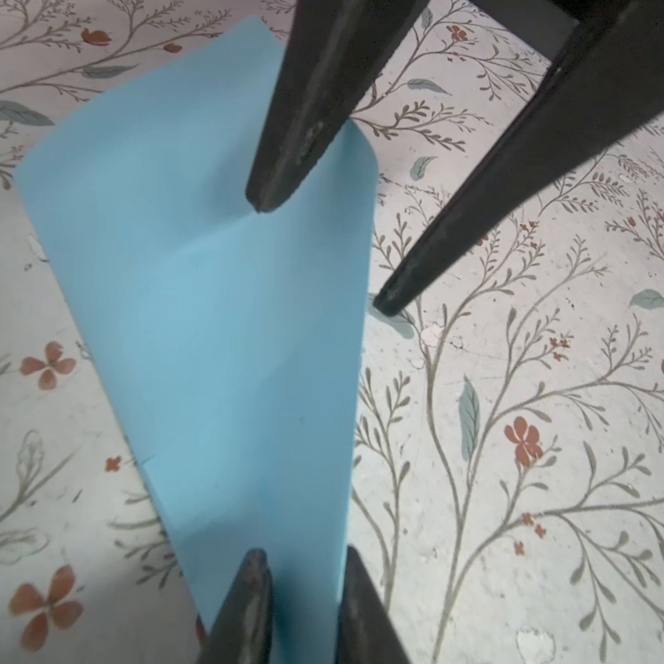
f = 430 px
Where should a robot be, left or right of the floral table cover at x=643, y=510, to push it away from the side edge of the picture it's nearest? Right.
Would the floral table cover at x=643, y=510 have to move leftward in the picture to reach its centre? Yes.
